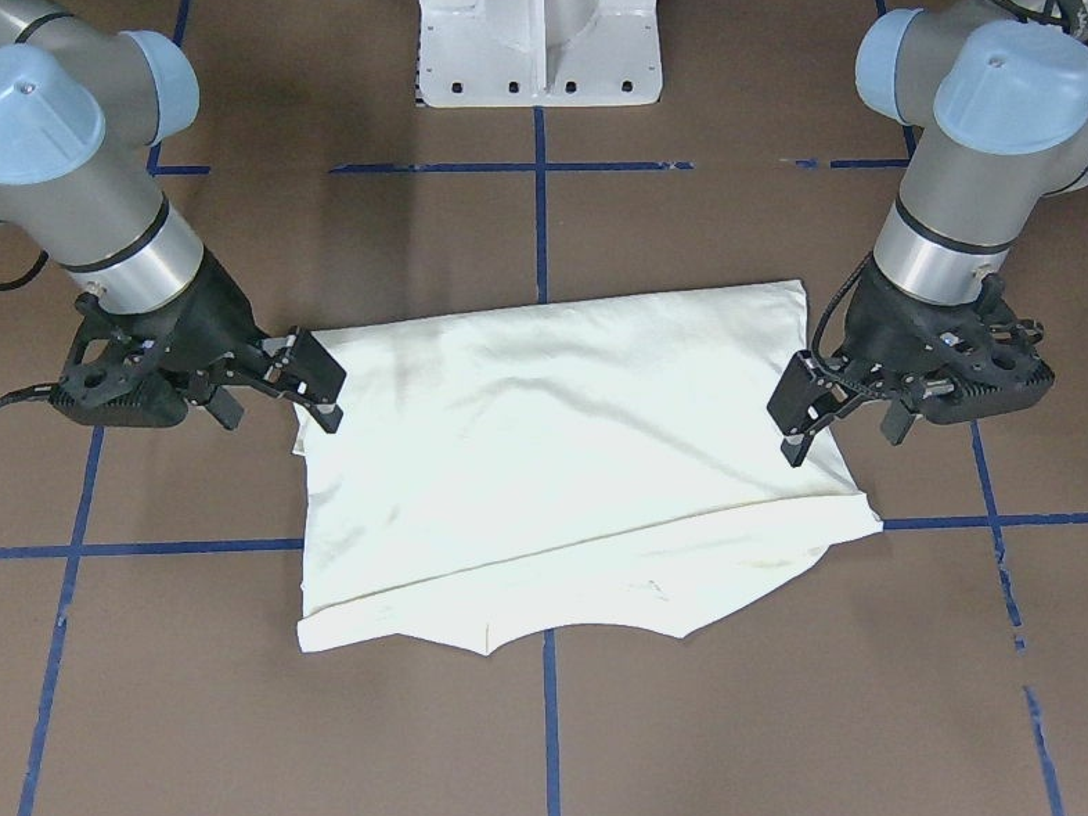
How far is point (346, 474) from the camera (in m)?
0.822
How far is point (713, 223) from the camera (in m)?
0.973
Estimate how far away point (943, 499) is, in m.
0.863
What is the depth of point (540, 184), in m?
0.983
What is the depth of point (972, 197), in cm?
53.4
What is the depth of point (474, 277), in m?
0.937
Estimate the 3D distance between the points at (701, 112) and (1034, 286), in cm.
39.0
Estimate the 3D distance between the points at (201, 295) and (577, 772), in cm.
45.2
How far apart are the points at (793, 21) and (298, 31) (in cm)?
56.1
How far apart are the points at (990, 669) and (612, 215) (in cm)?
55.1
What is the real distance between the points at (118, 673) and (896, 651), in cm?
64.0
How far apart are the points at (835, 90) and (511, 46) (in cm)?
36.2
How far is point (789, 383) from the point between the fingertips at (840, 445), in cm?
10.6
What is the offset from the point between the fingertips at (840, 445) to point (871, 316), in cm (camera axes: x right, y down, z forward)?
-0.9, -8.8, -12.0
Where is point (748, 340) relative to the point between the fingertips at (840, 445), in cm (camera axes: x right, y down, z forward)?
-5.0, -9.2, 15.0
